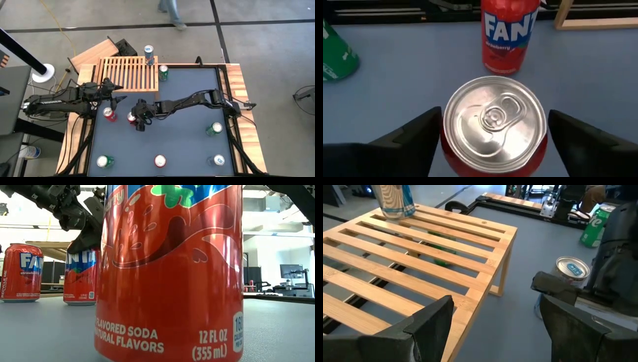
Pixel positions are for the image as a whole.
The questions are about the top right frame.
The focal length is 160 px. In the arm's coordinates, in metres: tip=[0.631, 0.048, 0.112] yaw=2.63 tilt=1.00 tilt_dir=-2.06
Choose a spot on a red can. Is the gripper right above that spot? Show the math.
Red can: pixel (492, 120)
Where the gripper would land: (497, 116)
Gap right in the image: about -0.005 m
Gap up in the image: about -0.012 m
Image right, in the arm's axes = (cos(yaw), sin(yaw)) = (cos(2.63), sin(2.63)) = (-0.872, 0.490)
Image up, in the arm's axes = (-sin(yaw), cos(yaw)) = (-0.490, -0.872)
Move = gap right * image right + gap up * image up = -0.005 * (-0.872, 0.490) + (-0.012) * (-0.490, -0.872) = (0.010, 0.008) m
New position = tip + move = (0.631, 0.048) + (0.010, 0.008) = (0.641, 0.056) m
Distance to move = sqrt(0.010^2 + 0.008^2) = 0.013 m
Lined up (within 0.02 m)? 0.013 < 0.02, so yes
